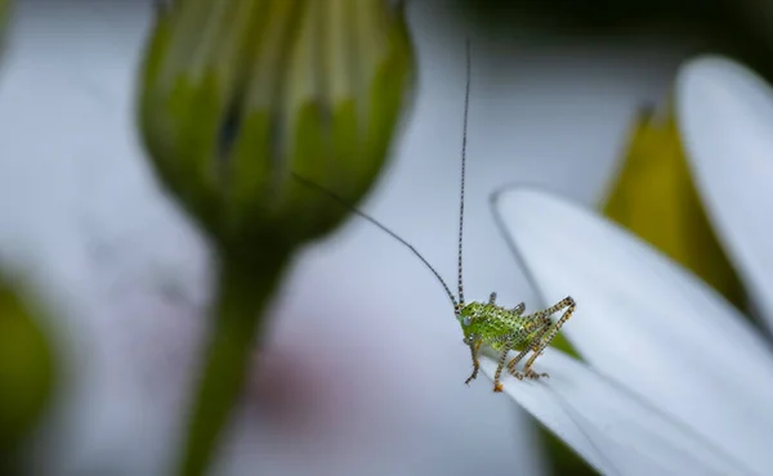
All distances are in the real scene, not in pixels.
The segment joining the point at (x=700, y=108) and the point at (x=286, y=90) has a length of 1 inch.
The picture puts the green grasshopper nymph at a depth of 5 inches.
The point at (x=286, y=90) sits 5 inches from the camera.
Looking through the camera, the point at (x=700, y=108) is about 5 inches away.
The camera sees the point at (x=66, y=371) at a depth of 6 inches.
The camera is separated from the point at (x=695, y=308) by 5 inches.
